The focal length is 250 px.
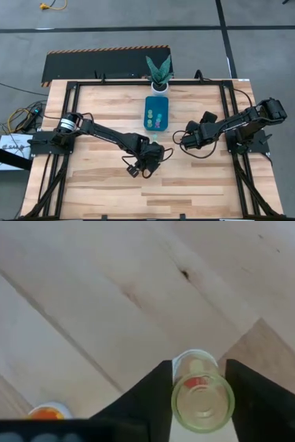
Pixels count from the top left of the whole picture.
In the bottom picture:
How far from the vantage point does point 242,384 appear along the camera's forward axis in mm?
80

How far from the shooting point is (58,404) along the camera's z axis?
16.0cm

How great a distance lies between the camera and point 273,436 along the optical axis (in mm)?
62

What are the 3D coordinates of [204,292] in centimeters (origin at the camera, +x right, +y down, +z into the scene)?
(3.3, -2.3, 14.5)

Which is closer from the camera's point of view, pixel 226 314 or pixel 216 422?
pixel 216 422

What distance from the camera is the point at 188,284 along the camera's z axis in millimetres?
146

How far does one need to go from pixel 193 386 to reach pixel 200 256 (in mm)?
88

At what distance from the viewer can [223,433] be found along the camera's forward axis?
14.6 cm

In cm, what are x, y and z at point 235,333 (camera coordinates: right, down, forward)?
(5.1, 0.1, 14.3)

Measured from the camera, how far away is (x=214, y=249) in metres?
0.143

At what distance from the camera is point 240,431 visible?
85 millimetres

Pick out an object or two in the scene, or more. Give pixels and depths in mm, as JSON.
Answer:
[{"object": "pale yellow-green bottle", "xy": [201, 403], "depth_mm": 85}]

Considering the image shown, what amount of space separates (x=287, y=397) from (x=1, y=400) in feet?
0.532

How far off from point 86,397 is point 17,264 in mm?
90

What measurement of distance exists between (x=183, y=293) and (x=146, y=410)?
9.5 centimetres

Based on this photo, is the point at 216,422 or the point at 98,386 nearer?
the point at 216,422

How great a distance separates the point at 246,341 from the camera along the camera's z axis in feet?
0.467
